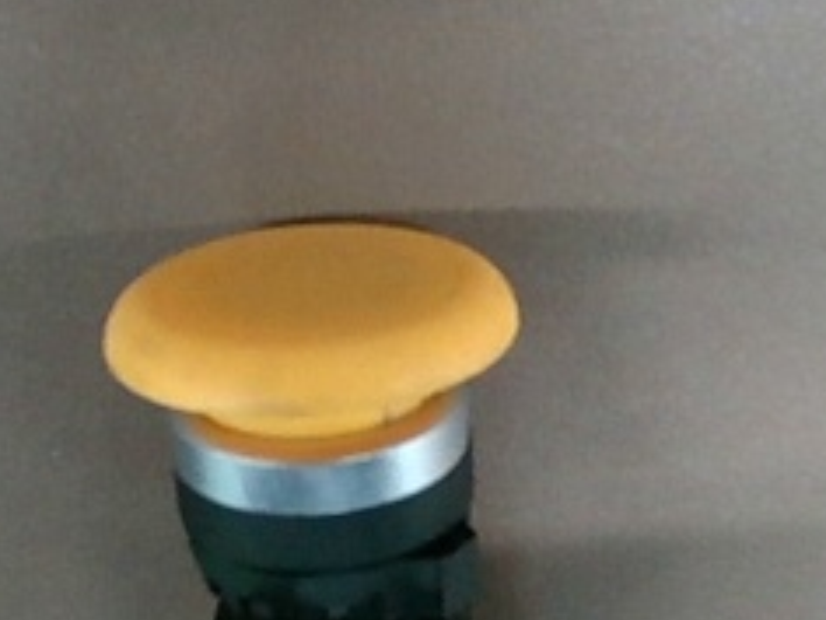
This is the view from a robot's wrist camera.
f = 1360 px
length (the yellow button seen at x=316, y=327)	1.5 inches.
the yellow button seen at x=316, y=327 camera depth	4.9 inches.
